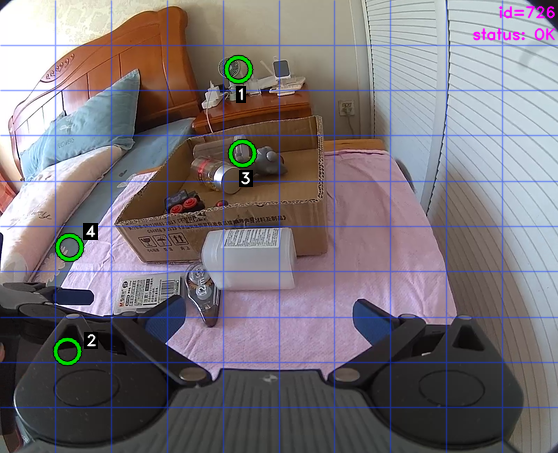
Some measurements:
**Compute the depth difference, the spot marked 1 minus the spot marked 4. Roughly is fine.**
In this image, the spot marked 1 is behind the spot marked 4 by roughly 16 inches.

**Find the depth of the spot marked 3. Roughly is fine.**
As far as I can tell, the spot marked 3 is 16 inches from the camera.

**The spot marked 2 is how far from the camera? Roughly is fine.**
In this image, the depth of the spot marked 2 is roughly 2 inches.

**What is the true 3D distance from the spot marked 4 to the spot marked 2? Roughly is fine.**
The real-world distance between the spot marked 4 and the spot marked 2 is approximately 28 inches.

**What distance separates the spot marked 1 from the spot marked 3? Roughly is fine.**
A string stretched from the spot marked 1 to the spot marked 3 would measure 33 inches.

